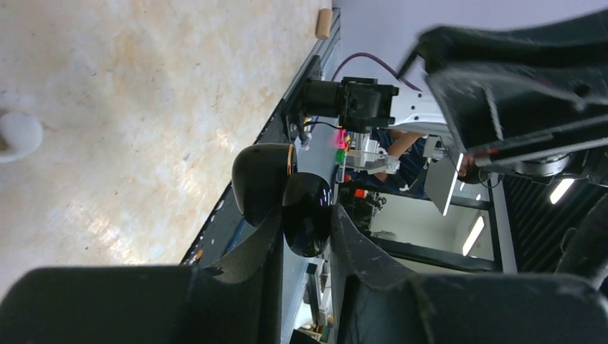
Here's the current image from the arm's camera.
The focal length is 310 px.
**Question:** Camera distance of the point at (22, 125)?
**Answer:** ~0.133 metres

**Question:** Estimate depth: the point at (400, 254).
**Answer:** ~4.359 metres

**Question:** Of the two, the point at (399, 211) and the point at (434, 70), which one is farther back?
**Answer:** the point at (399, 211)

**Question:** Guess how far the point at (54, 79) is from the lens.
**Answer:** ~0.153 metres

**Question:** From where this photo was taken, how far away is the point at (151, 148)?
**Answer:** ~0.226 metres

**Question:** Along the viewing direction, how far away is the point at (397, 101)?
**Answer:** ~0.491 metres

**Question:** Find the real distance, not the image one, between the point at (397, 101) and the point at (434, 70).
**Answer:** ~0.361 metres

